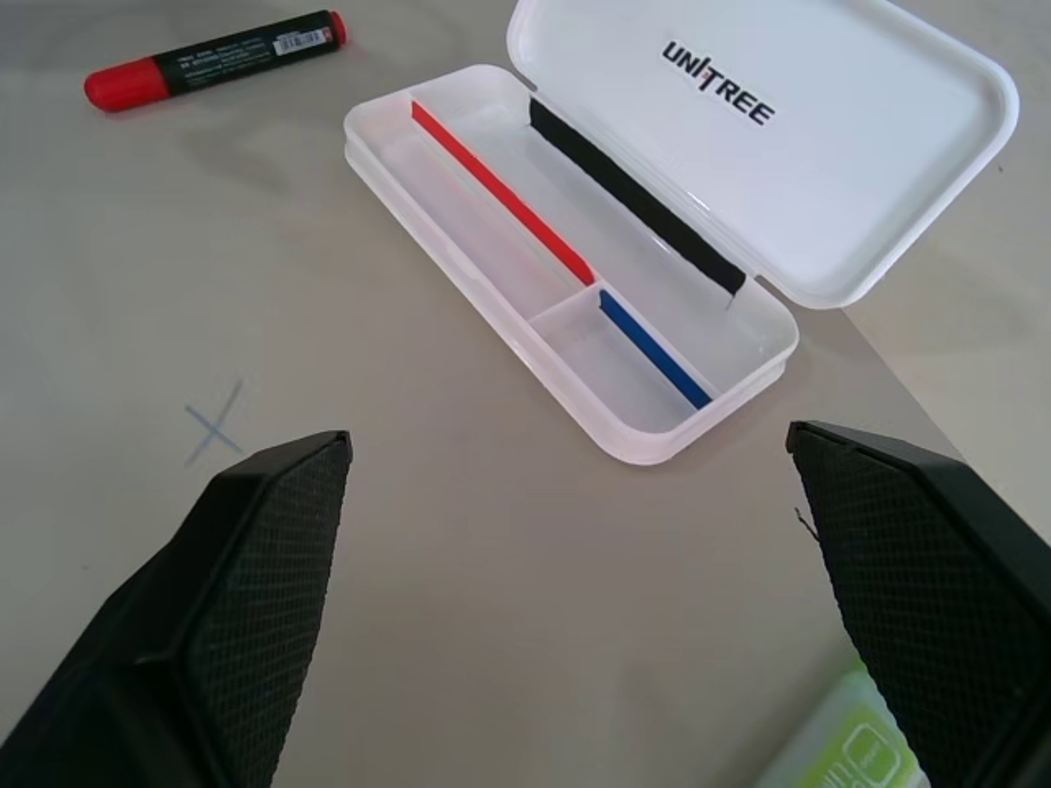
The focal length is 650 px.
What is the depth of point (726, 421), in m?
0.23
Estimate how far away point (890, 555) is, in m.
0.08
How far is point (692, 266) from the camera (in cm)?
27.0
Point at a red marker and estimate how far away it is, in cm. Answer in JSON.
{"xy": [137, 82], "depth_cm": 30.1}
